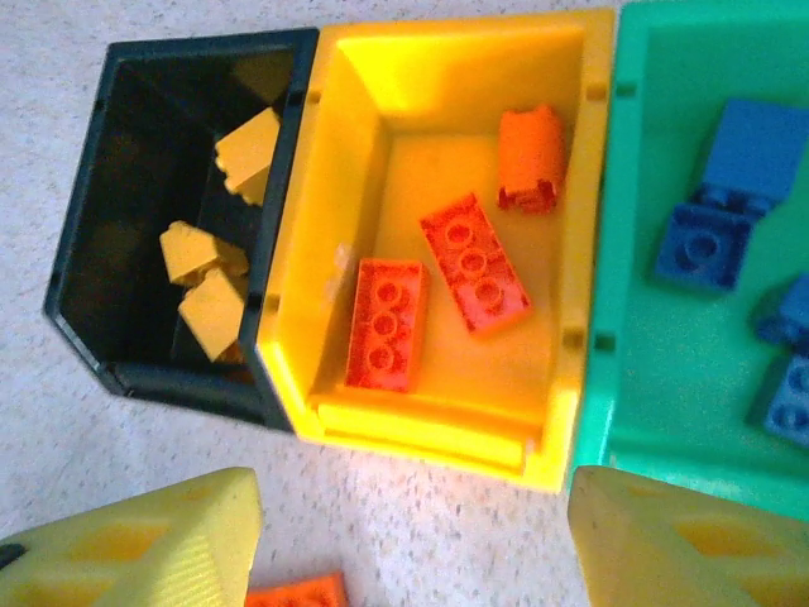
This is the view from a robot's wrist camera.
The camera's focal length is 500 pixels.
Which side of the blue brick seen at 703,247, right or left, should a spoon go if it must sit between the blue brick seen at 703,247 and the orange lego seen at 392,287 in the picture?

Left

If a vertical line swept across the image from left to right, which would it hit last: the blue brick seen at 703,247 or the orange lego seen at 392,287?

The blue brick

